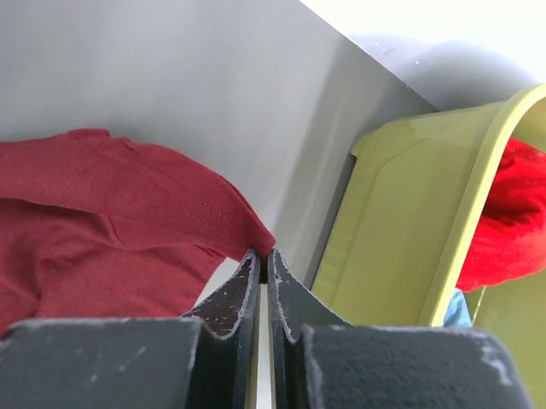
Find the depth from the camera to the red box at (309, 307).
I can't answer that: there isn't a red box in the photo.
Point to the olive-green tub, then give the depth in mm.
(401, 229), 267 mm
